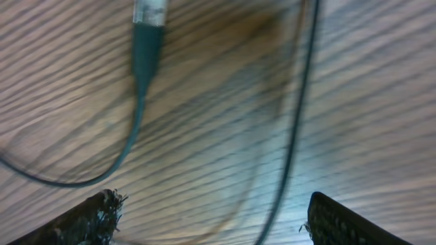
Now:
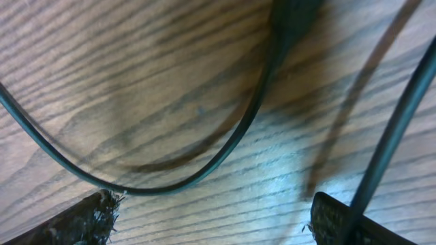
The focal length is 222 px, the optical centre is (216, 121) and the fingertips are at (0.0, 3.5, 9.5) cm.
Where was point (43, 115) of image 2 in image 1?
out of view
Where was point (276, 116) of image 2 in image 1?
[155, 126]
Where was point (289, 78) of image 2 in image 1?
[157, 101]
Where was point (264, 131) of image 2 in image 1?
[152, 135]
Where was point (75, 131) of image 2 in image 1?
[21, 143]
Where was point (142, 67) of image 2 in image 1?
[63, 97]
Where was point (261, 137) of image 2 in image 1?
[151, 139]
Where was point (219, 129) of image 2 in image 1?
[124, 136]
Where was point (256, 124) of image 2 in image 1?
[144, 132]
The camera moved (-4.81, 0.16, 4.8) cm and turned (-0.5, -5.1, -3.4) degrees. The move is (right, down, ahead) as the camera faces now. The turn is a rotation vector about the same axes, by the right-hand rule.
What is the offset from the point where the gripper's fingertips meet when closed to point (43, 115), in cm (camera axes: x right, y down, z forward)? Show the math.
In image 1: out of view, so can't triangulate
Estimated depth: about 11.6 cm
Right of the camera: about -9.2 cm
Down from the camera: about -0.3 cm
Offset = (right, down, depth) - fingertips = (-9.2, -0.3, 11.6) - (0.0, 3.5, 9.5) = (-9.2, -3.8, 2.1) cm
If I closed now, would that point be between the fingertips? no
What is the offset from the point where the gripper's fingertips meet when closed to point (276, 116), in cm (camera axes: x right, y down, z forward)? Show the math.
In image 1: (155, 126)
Lens distortion: small
Without the rotation = (155, 126) rotated by (0.5, 5.1, 3.4) degrees = (176, 121)
Disparity in x = 176 - 276 = -100 px
Pixels from centre = 176 - 216 = -40 px
Depth = (focal length * move right - pixels from centre * move ahead) / disparity = (222 * (-4.81) - (-40) * 4.8) / (-100) = (-1067.82 - (-192)) / (-100) = -875.82 / (-100) = 8.8 cm
Right of the camera = (x - centre x) * depth / focal length = (276 - 216) * 8.8 / 222 = 2.4 cm
Down from the camera = (y - centre y) * depth / focal length = (116 - 121) * 8.8 / 222 = -0.2 cm
Offset = (right, down, depth) - fingertips = (2.4, -0.2, 8.8) - (0.0, 3.5, 9.5) = (2.4, -3.7, -0.7) cm
If I closed now, would that point be between the fingertips? no
